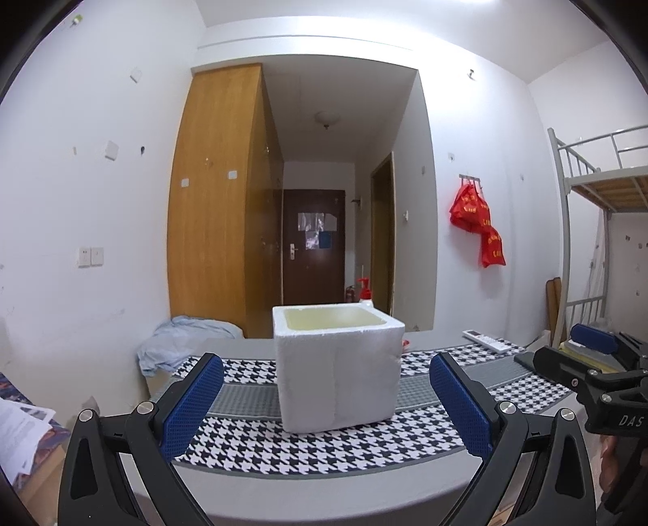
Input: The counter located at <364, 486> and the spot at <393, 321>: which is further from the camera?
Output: The spot at <393, 321>
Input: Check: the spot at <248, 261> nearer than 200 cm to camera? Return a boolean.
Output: True
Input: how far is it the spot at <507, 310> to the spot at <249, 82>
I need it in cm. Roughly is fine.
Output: About 272 cm
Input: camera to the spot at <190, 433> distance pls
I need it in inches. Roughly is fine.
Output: About 3 in
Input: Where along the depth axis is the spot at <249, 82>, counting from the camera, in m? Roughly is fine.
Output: About 1.37 m
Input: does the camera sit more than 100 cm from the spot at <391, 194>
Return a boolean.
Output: True
